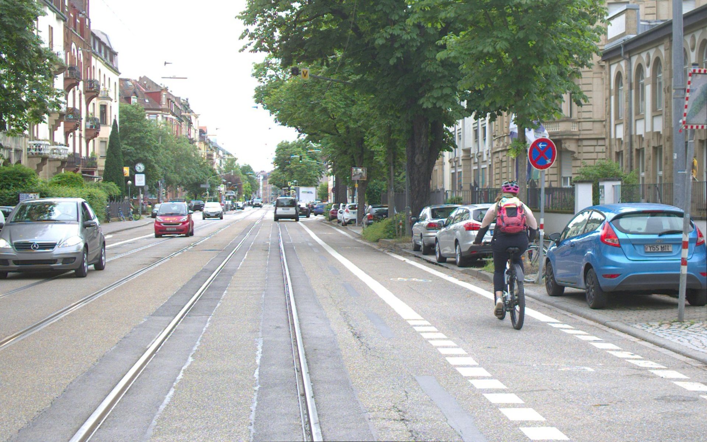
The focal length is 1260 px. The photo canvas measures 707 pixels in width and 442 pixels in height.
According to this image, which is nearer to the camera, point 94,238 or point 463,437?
point 463,437

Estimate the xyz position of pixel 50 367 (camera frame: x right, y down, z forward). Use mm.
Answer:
(-2671, 1329, 11198)

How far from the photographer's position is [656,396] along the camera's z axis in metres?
10.1

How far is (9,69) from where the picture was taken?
4640 centimetres

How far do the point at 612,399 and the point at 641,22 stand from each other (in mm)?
45847

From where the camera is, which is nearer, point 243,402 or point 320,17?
point 243,402

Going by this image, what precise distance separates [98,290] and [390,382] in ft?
37.0

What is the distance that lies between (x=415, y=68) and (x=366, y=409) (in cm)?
3514

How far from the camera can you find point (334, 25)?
164ft

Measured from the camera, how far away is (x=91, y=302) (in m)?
18.5

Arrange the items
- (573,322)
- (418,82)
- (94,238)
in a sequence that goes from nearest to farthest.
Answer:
1. (573,322)
2. (94,238)
3. (418,82)

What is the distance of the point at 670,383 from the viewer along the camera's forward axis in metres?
10.8

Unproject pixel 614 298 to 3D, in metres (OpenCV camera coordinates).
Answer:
(3.65, 1.13, 17.47)

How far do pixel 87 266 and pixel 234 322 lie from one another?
1023cm

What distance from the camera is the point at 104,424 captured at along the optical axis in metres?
8.51

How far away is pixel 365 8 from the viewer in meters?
46.2

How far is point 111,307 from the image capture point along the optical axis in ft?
57.2

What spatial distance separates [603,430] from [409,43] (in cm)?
3051

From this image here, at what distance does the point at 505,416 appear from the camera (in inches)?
357

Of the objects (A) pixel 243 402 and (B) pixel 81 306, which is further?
(B) pixel 81 306

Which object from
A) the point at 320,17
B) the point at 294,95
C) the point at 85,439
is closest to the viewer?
the point at 85,439

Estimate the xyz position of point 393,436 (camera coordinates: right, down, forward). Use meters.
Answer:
(0.28, 1.43, 8.26)

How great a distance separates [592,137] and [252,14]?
1028 inches
